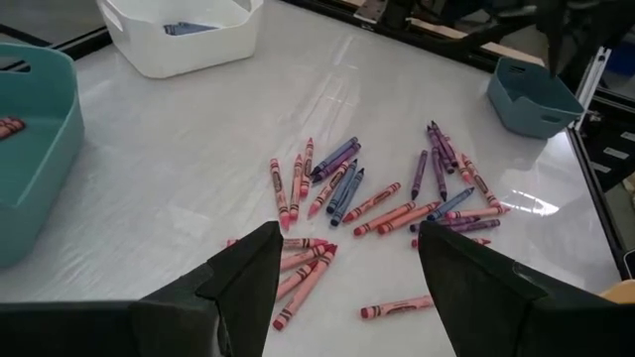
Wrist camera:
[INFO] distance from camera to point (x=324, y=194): 358 millimetres
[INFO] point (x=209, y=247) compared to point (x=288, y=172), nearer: Point (x=209, y=247)
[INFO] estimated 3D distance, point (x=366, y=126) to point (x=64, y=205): 373 millimetres
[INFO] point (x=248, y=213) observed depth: 329 millimetres
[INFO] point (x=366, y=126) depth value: 481 millimetres
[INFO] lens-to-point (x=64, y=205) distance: 291 millimetres
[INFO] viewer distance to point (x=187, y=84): 455 millimetres
